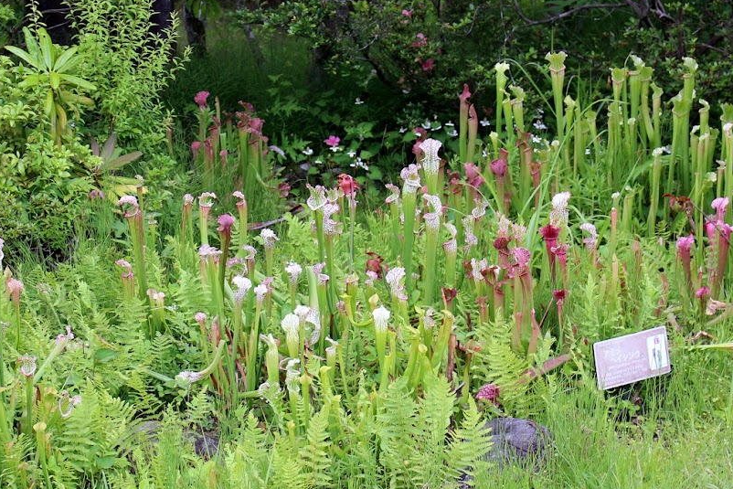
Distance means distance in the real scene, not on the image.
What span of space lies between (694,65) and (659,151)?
0.53 metres

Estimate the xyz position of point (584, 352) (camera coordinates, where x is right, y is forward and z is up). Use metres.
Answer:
(0.68, 3.31, -0.34)

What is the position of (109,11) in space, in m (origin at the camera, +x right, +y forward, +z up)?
(-1.12, 4.42, 1.01)

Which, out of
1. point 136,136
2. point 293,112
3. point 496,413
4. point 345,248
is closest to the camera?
point 496,413

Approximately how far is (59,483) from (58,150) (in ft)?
6.32

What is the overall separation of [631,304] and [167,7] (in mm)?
2935

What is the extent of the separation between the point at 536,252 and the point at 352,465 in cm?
136

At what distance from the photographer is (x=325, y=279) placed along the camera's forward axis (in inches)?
121

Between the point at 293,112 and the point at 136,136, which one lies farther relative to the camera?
the point at 293,112

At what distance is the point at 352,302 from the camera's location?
10.5ft

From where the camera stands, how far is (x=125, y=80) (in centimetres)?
440

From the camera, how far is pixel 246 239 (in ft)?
12.7

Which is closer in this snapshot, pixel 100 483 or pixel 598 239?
pixel 100 483

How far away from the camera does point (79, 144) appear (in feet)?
14.1

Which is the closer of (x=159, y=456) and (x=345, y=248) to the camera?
(x=159, y=456)

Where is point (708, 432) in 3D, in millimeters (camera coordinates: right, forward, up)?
(979, 3081, -539)

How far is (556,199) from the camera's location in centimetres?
330

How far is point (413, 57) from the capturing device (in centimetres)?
528

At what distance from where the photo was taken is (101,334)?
3.35 metres

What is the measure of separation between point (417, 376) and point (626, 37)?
9.22ft

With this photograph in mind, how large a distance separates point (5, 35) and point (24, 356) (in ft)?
8.00

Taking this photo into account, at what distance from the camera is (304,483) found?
2.68 metres

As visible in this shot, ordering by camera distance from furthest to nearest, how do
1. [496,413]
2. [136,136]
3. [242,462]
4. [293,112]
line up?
[293,112]
[136,136]
[496,413]
[242,462]
